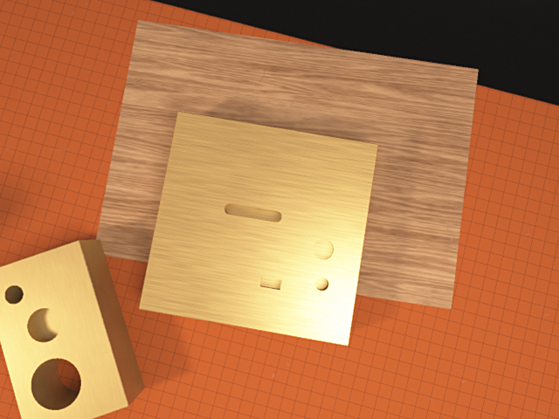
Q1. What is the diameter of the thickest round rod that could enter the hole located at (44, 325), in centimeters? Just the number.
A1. 3.0

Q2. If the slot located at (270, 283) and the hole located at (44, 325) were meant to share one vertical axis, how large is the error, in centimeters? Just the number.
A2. 20.3

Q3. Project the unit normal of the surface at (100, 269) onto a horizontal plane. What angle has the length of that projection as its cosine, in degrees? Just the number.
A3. 0

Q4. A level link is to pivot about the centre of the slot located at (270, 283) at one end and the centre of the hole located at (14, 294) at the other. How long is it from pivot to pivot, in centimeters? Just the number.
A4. 22.8

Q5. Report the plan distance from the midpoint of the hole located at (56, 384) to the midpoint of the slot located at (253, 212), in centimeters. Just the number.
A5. 22.6

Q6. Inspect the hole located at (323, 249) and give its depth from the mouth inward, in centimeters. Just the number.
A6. 0.4

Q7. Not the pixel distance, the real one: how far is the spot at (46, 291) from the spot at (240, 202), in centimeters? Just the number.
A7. 18.8

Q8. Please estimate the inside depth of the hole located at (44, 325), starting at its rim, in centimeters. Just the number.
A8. 1.0

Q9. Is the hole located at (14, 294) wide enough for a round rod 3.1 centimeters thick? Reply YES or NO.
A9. NO.

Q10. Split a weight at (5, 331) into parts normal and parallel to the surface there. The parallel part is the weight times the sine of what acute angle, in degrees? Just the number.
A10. 0

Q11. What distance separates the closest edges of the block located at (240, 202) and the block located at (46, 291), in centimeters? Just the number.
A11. 3.2

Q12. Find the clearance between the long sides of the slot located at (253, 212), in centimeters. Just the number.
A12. 1.0

